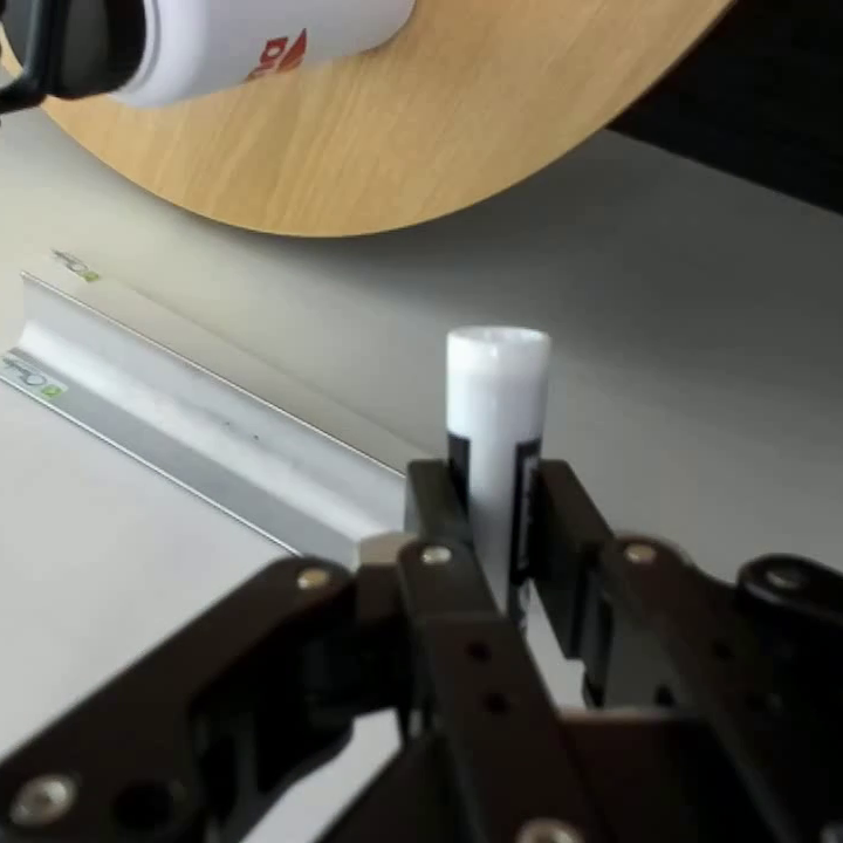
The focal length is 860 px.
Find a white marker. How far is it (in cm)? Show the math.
Location: (497, 355)
Edges: (450, 470), (532, 477)
Apparent size = √((532 - 450)² + (477 - 470)²) = 82 px
True size ≈ 1.5 cm
Depth = focal length × true size / apparent size = 860 × 1.5 / 82 = 15.7 cm
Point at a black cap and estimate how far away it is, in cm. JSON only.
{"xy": [75, 39], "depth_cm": 35.9}
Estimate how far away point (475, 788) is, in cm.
7.5
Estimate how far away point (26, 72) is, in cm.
37.2
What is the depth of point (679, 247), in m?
0.82
